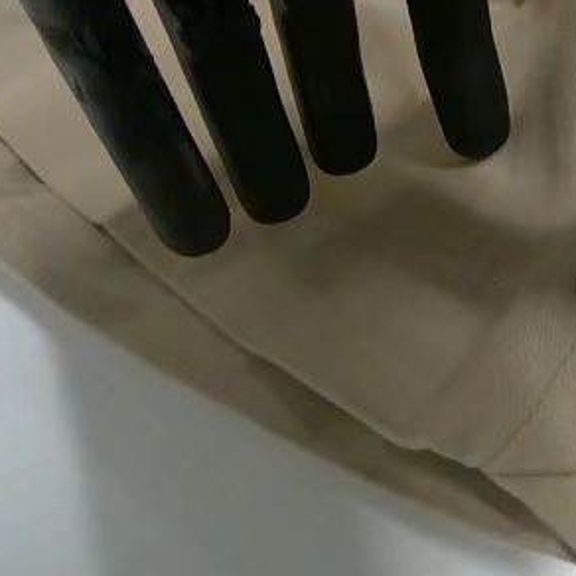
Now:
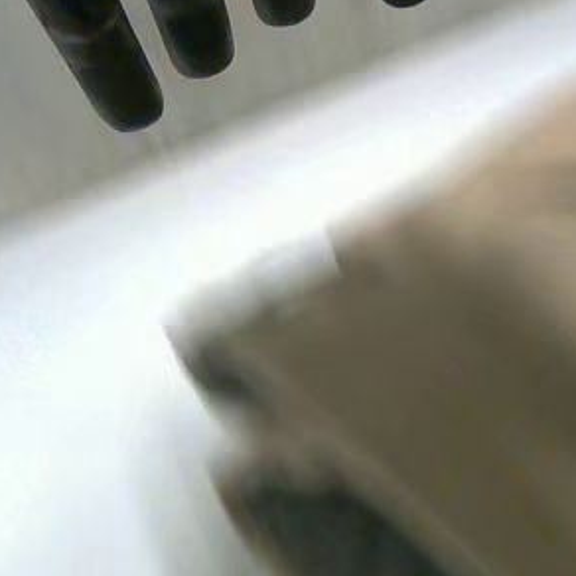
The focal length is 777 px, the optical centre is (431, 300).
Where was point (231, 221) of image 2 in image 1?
out of view
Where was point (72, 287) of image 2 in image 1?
out of view
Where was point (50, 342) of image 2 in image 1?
out of view
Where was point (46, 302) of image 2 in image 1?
out of view
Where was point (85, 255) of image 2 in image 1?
out of view
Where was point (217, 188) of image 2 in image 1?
out of view
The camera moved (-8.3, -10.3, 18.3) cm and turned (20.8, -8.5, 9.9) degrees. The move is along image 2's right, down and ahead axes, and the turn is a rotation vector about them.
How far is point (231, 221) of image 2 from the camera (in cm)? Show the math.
Same point in image 1: out of view, so can't triangulate
Depth ≈ 53.8 cm
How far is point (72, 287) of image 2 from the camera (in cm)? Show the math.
Same point in image 1: out of view, so can't triangulate
Depth ≈ 50.2 cm
